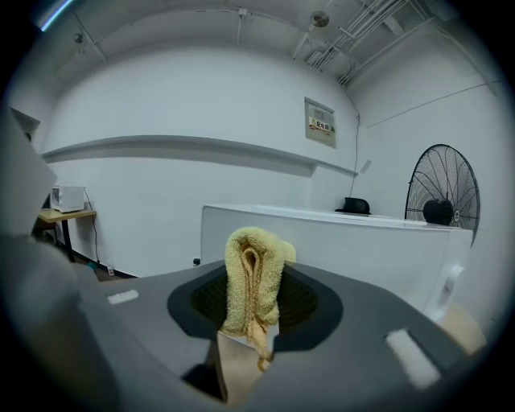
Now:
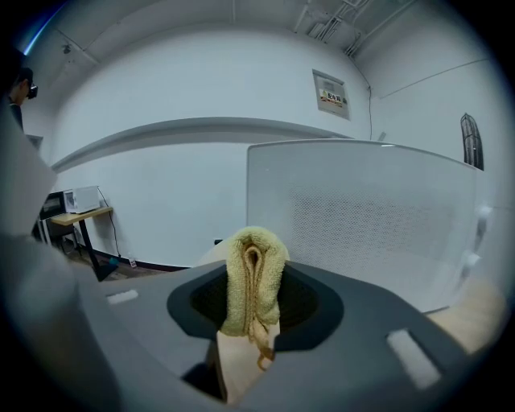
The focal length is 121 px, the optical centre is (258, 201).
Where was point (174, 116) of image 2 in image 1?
[166, 131]
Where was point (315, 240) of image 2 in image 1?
hidden
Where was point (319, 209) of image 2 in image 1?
hidden
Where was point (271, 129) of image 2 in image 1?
[259, 154]
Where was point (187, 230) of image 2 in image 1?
[168, 246]
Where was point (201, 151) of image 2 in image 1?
[189, 169]
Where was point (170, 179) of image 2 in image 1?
[155, 192]
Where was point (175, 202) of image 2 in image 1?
[158, 216]
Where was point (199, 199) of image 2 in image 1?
[181, 216]
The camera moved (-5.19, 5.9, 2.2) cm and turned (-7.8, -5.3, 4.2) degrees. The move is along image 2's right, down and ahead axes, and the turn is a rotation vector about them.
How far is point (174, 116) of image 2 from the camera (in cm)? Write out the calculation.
Same point in image 1: (166, 131)
Lens distortion: too large to triangulate
Estimated depth: about 74.2 cm
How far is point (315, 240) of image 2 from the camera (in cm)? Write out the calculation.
Same point in image 1: hidden, so can't triangulate
Estimated depth: about 13.0 cm
